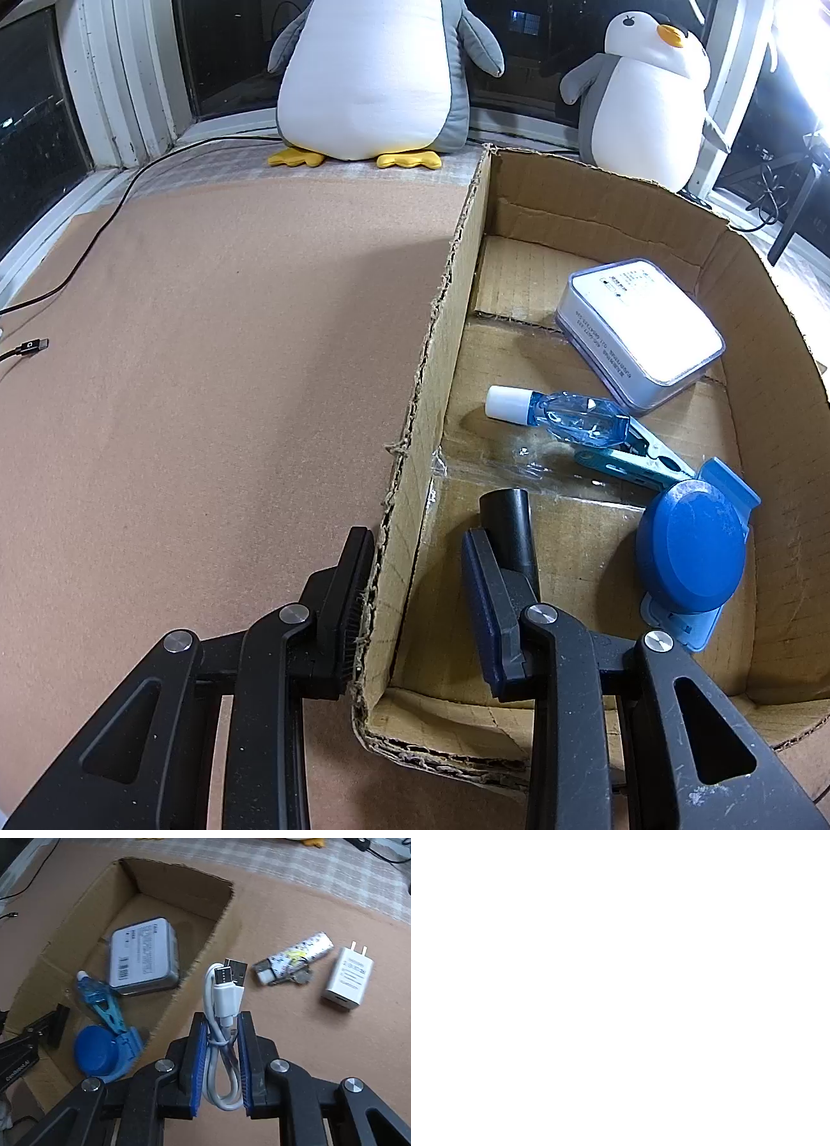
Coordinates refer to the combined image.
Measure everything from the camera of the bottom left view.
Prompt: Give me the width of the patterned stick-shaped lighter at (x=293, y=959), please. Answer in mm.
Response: Approximately 38 mm.

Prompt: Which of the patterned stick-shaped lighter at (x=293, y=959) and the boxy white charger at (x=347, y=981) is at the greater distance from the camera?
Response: I'd go with the patterned stick-shaped lighter.

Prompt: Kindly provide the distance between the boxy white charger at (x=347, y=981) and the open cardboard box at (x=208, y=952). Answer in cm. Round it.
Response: My estimate is 12 cm.

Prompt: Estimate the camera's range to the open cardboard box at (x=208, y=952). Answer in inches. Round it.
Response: It's roughly 7 in from the lens.

